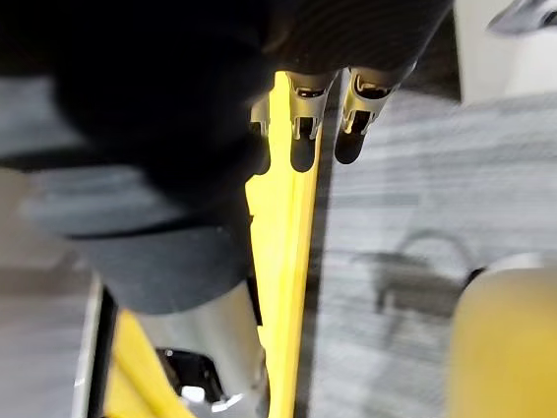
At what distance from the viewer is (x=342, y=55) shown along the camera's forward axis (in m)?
0.075

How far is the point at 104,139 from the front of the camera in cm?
4.5

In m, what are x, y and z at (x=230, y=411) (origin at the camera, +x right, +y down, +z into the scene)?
(-0.010, 0.044, 0.064)

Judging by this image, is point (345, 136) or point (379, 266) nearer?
point (345, 136)

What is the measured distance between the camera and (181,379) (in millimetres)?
59

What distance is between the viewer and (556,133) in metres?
0.483

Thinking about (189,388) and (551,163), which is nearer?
(189,388)

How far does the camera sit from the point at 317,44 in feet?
0.226

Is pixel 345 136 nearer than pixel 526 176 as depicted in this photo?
Yes

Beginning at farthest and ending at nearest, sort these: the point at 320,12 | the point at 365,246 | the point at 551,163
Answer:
the point at 365,246, the point at 551,163, the point at 320,12

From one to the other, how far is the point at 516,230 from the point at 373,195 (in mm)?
256

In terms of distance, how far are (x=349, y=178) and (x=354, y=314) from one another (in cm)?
30.3

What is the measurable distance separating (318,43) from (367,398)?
2.321ft

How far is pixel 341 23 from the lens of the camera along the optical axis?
64 mm

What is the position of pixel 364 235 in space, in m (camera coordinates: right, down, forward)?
(0.188, 0.058, 0.646)

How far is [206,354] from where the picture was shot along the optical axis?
0.057 m

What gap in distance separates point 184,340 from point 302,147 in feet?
0.429

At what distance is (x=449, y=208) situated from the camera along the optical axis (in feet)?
1.831

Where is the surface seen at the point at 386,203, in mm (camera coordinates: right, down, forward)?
(227, -13, 626)

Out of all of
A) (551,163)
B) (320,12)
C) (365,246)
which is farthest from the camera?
(365,246)

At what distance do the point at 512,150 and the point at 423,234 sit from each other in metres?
0.206

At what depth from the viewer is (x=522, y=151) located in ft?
1.675

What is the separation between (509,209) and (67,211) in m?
0.637
